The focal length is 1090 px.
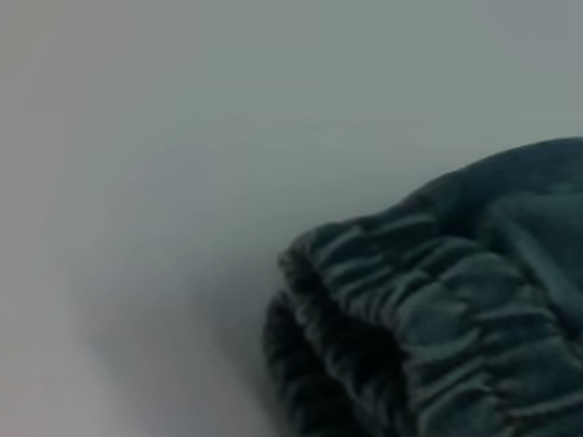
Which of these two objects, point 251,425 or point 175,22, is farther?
point 175,22

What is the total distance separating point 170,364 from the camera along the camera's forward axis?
9.75 inches

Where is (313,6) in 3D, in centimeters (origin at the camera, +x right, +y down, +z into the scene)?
(0.8, -7.2, 37.0)

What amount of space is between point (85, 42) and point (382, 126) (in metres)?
0.09

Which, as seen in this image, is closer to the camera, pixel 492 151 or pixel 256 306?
pixel 256 306

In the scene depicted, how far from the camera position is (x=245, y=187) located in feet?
0.97

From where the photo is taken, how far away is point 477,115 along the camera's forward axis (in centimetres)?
35.5

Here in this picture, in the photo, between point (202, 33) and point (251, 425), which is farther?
point (202, 33)

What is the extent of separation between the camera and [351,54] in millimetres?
356

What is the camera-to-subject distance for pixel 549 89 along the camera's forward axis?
381 mm

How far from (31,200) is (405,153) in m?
0.12

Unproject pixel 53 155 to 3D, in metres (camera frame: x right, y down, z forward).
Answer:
(-0.061, -0.016, 0.282)

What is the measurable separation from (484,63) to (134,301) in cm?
17.6

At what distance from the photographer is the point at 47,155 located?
0.28 metres

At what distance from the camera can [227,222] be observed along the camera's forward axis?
28.4 centimetres

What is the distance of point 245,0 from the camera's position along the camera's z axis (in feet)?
1.18

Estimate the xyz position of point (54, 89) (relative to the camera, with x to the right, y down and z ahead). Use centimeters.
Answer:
(-6.4, -3.5, 30.0)

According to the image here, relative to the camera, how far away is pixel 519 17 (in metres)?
0.41

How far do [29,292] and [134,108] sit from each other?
2.91 inches

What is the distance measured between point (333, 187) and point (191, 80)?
0.177 ft

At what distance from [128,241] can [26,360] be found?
0.144 feet
